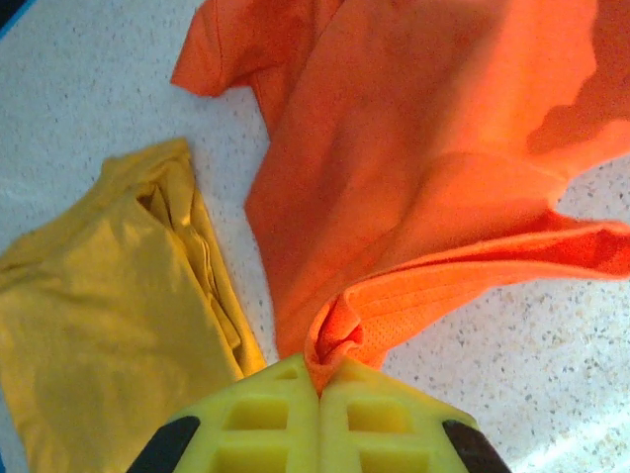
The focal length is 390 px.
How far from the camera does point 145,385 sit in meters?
0.29

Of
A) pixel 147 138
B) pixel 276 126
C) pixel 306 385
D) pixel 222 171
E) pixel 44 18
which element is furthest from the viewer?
pixel 44 18

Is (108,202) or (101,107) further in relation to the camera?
(101,107)

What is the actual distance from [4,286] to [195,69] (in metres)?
0.27

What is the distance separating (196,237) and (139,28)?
23.4 cm

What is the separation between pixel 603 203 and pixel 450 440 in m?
0.23

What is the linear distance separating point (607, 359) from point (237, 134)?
0.978ft

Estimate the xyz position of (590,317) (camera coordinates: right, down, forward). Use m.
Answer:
(0.162, 0.047, 0.224)

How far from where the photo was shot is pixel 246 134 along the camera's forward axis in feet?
1.04

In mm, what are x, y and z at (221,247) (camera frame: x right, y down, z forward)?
(-76, 9, 312)

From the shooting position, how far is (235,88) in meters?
0.33

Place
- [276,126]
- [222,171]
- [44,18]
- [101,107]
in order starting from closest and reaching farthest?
1. [276,126]
2. [222,171]
3. [101,107]
4. [44,18]

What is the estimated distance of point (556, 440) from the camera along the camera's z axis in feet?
0.73

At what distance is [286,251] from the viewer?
11.12 inches

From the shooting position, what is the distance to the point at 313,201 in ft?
0.89

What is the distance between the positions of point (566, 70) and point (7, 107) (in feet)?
1.75

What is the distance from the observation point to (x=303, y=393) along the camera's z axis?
2.81 inches

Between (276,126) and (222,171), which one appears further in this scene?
(222,171)

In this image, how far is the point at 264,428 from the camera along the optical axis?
7.3cm

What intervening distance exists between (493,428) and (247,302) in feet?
0.61

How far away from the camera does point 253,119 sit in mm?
318

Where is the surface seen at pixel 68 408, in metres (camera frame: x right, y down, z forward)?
(-0.203, 0.141, 0.313)

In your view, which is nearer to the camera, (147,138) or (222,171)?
(222,171)
